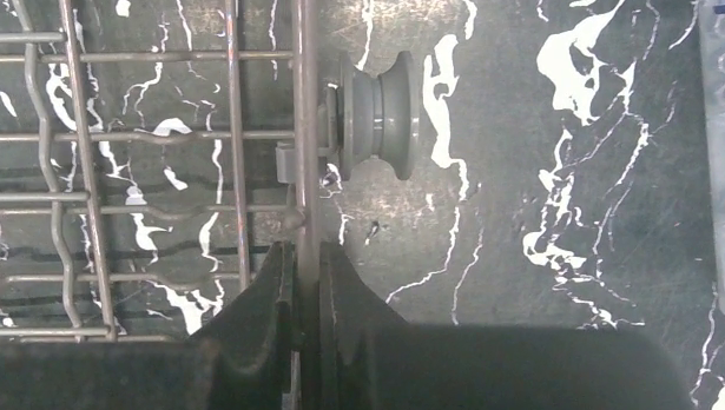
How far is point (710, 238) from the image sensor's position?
0.796 ft

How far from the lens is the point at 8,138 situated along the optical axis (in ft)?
0.612

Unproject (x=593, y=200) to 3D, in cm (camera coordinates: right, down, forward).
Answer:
(9.9, -0.2, 22.9)

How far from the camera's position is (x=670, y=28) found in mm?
208

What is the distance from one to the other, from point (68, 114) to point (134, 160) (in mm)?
30

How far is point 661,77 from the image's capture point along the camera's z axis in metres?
0.214

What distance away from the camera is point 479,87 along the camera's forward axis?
0.206 metres

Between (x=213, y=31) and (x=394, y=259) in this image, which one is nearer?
(x=213, y=31)

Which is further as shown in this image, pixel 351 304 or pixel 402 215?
pixel 402 215

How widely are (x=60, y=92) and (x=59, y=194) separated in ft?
0.137

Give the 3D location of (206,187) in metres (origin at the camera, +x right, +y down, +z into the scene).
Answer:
(-0.064, -0.007, 0.204)

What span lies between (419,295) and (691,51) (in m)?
0.148

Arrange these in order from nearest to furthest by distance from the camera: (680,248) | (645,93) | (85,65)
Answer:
(85,65), (645,93), (680,248)

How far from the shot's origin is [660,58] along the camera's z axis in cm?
21.1

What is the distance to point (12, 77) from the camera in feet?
0.590

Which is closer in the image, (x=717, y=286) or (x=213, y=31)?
(x=213, y=31)

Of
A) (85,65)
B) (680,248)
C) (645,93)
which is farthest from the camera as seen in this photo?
(680,248)

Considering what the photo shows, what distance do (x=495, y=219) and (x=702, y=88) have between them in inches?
3.84

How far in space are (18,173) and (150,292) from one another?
0.072m

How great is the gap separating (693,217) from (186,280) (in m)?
0.224

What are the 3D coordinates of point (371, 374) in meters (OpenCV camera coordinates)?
(0.001, 0.013, 0.041)

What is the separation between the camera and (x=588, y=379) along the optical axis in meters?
0.033

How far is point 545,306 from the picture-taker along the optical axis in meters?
0.244
